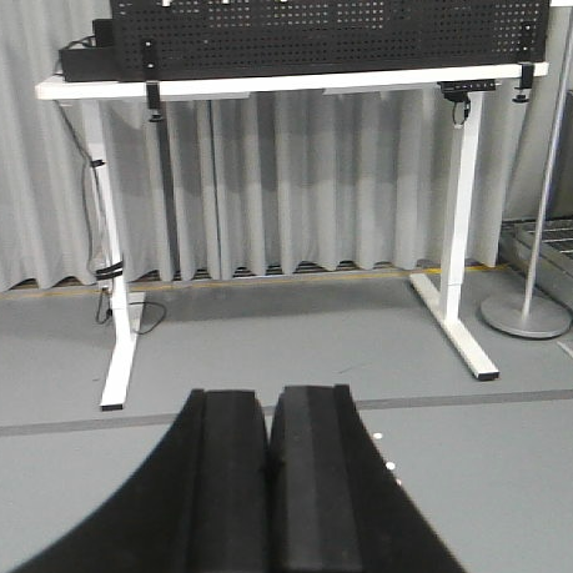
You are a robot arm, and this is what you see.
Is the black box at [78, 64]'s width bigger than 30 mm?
yes
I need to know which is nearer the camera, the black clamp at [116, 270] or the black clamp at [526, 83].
the black clamp at [526, 83]
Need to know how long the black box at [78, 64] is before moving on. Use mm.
120 mm
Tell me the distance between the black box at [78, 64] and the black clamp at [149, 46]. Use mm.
172 mm
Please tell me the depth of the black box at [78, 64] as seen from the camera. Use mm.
1393 mm
